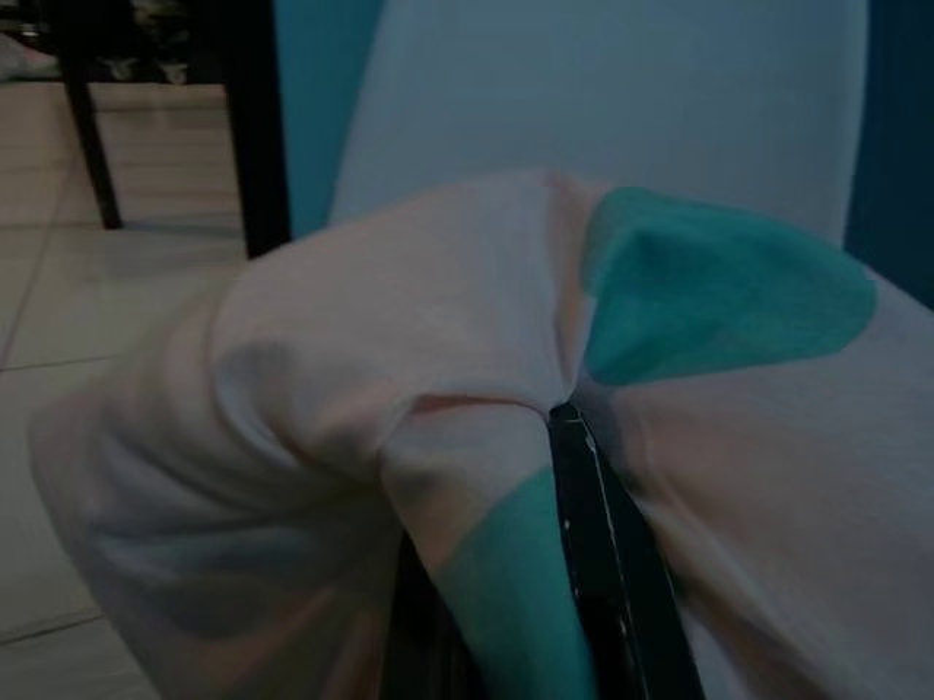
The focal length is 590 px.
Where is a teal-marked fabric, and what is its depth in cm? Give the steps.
Position in the image: (702, 288)
Opposite edges: (586, 287), (866, 277)
Apparent span = sqrt((866 - 586)^2 + (287 - 277)^2) = 280 px
Physical span: about 4.3 cm
Depth = focal length * physical span / apparent span = 590 * 4.3 / 280 = 9.1 cm
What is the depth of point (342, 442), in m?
0.08
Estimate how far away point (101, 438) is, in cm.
10.9
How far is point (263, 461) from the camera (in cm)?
9.1
